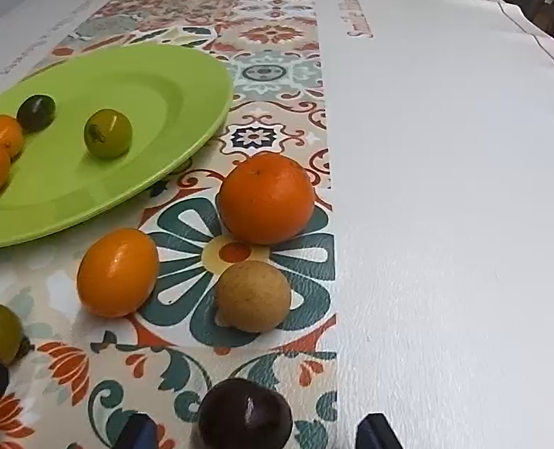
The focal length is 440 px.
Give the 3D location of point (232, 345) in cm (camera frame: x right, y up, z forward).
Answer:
(-1.7, -4.5, 15.8)

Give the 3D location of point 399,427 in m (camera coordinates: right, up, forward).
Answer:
(0.043, -0.068, 0.133)

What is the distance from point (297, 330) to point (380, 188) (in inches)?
3.73

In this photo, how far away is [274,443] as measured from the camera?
0.118 meters

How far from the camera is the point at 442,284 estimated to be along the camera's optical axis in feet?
0.578

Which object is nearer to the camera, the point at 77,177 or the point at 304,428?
the point at 304,428

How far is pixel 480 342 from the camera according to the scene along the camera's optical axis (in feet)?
0.511

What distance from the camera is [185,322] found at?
16.5cm

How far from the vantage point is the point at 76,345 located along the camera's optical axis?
15.9cm

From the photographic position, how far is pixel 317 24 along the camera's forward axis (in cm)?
40.1

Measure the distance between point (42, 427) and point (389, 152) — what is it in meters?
0.220

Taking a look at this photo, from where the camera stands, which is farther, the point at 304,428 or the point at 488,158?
the point at 488,158

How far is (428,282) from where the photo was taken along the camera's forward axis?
0.177 meters

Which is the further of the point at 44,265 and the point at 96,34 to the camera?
the point at 96,34

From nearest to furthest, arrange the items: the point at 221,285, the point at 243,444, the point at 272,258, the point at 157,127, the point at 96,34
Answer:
1. the point at 243,444
2. the point at 221,285
3. the point at 272,258
4. the point at 157,127
5. the point at 96,34

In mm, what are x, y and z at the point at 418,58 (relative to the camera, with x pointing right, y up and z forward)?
(120, 147, 344)

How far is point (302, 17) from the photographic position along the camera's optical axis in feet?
1.368

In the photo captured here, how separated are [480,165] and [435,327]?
0.122 m

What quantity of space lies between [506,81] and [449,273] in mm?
243

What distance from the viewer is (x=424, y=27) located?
410 mm

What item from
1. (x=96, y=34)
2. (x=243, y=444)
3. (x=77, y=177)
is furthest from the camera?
(x=96, y=34)

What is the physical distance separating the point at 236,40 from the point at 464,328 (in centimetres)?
31.9

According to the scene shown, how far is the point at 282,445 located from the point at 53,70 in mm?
338
